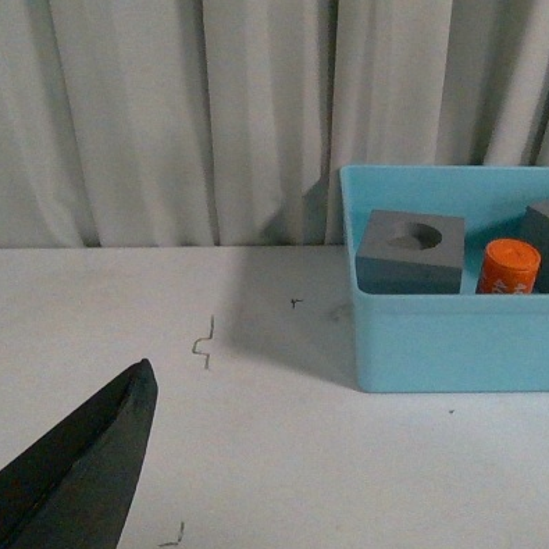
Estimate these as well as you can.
> If the end effector travels 0.6 m straight along where it's pointed, does it stop short of the blue box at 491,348?
no
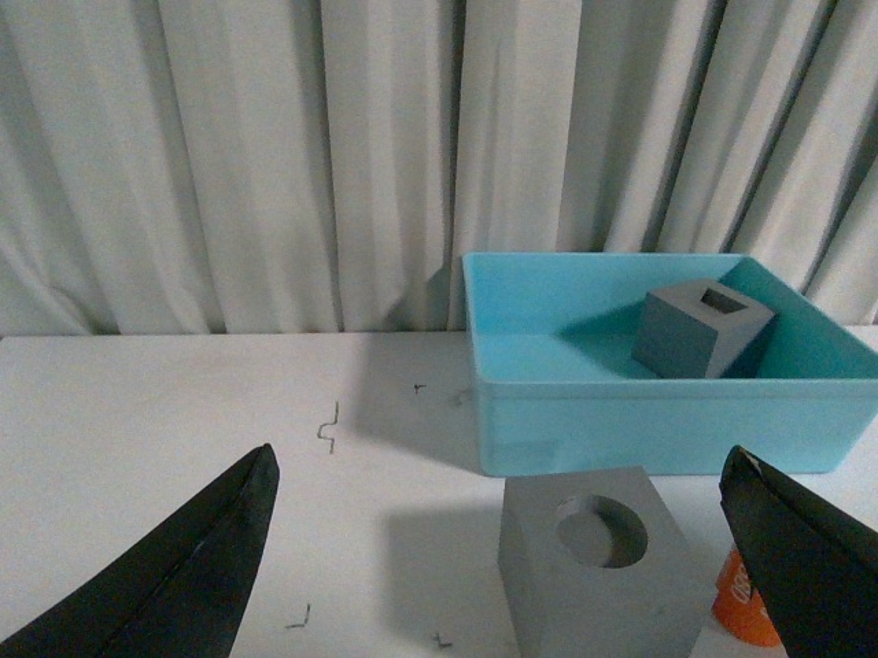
> If the end effector travels 0.08 m straight along where it's pointed, does it stop short of the cube at 601,583?
yes
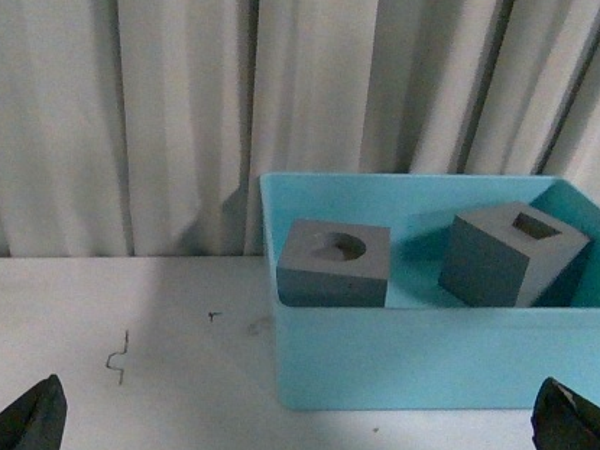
> If the end effector travels 0.3 m straight along where it's pointed, does it stop short of the blue box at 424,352?
no
